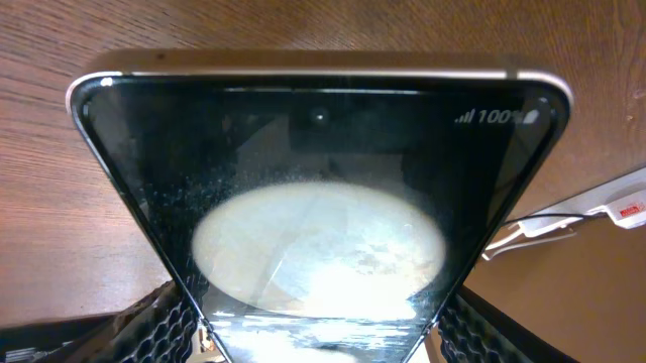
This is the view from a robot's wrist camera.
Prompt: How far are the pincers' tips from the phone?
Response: 5.2 cm.

